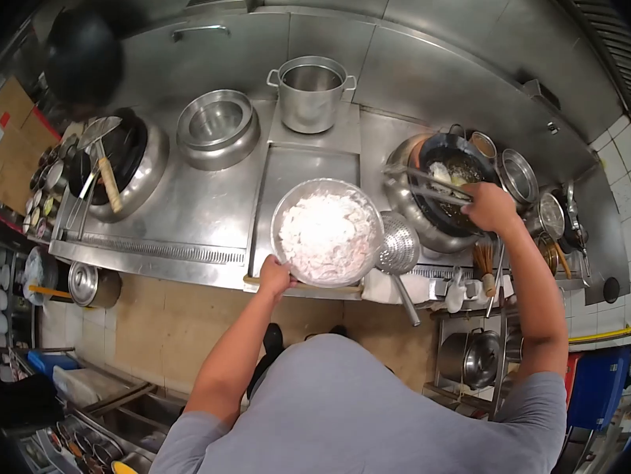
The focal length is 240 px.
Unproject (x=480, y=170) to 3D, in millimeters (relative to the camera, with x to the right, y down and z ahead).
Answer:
(743, -299, 883)

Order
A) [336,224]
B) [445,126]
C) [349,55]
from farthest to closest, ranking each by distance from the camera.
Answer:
[445,126], [349,55], [336,224]

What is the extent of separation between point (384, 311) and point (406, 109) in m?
1.256

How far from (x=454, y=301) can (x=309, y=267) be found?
522 millimetres

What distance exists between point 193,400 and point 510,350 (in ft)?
3.970

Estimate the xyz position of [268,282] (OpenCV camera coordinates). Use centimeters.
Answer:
(-10.7, 10.4, 54.8)

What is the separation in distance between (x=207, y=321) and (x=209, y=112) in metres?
1.209

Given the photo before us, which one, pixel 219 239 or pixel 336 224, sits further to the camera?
pixel 219 239

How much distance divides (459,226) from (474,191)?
411 mm

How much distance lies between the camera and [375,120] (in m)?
1.078

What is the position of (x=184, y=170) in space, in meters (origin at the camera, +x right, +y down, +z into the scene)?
(-0.560, -0.281, 0.905)

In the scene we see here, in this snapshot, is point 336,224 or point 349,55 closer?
point 336,224

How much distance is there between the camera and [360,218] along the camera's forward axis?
757 millimetres

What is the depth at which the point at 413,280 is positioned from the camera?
81.3 cm

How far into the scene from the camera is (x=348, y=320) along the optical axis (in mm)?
1548

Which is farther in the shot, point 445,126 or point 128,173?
point 445,126

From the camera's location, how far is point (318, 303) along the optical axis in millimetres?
1460

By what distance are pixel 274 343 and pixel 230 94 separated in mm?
1370

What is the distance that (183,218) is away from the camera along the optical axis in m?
0.851

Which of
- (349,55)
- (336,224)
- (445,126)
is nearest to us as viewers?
(336,224)

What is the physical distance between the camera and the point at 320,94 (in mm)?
781

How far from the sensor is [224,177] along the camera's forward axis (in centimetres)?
92.2

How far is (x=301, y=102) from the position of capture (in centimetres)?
81.6
